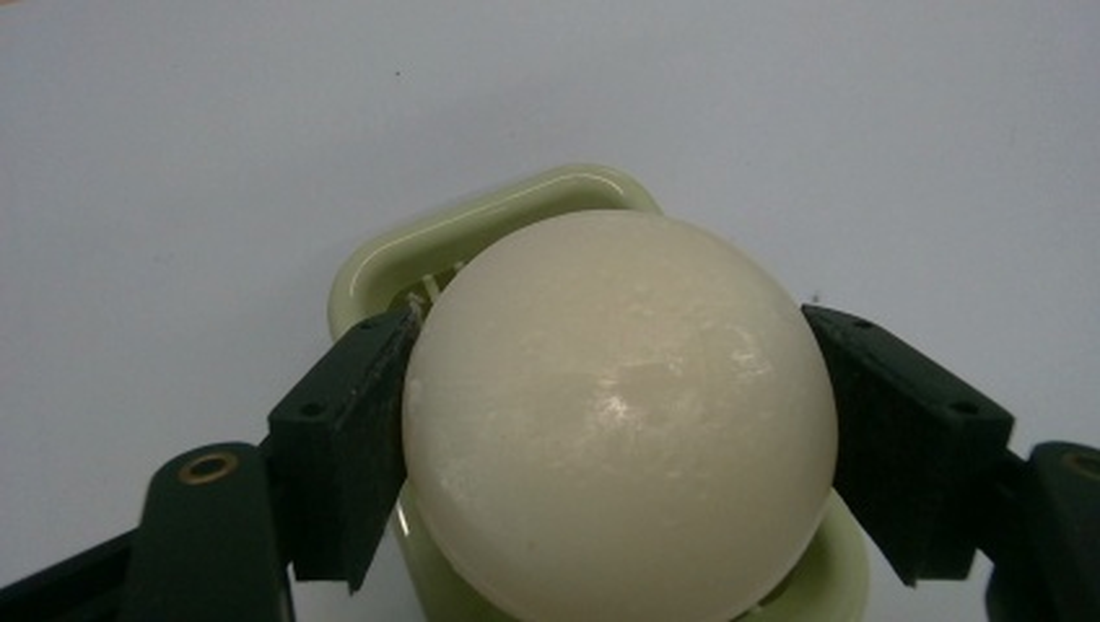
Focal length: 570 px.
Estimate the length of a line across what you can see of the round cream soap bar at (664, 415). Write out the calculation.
Physical size ≈ 6.1 cm
Edge pixels: (406, 415), (834, 415)
Apparent size = 834 - 406 = 428 px
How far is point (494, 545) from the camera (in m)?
0.071
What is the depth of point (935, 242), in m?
0.173
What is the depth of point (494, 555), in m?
0.071
